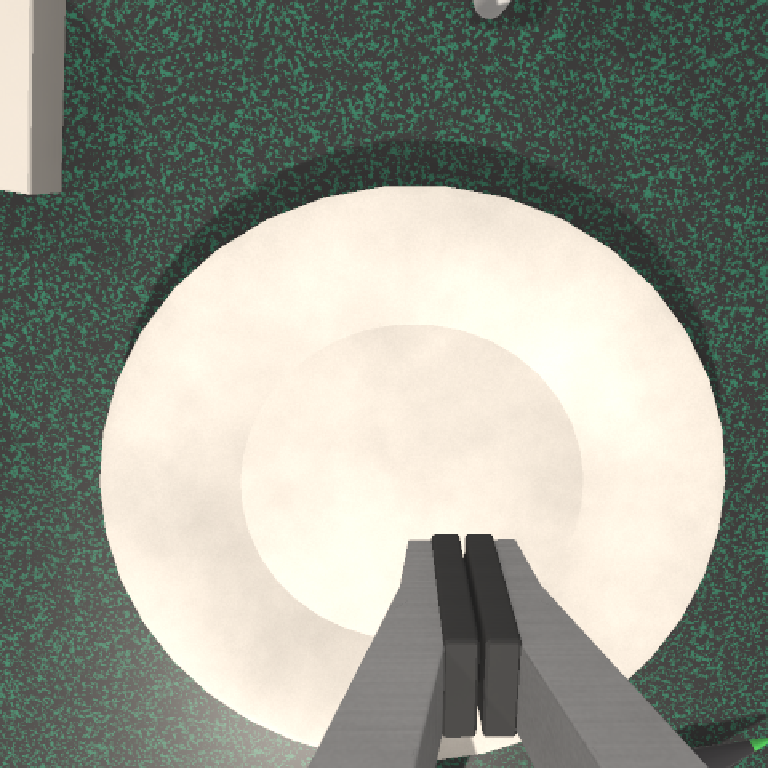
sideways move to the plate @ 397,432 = 12 mm to the left
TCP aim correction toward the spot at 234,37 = 70 mm to the left / 124 mm up
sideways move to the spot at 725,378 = 121 mm to the right
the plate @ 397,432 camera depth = 303 mm
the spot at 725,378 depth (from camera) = 301 mm
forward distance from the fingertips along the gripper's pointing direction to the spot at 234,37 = 152 mm
